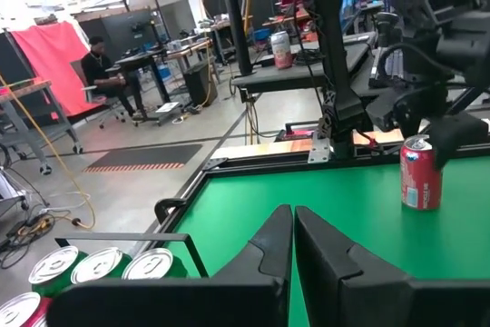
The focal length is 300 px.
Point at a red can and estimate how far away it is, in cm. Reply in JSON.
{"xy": [421, 177], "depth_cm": 47.7}
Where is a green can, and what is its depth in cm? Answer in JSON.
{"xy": [155, 264], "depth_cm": 30.4}
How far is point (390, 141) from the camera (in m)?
0.72
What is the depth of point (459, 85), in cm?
38.9
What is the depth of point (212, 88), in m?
4.59
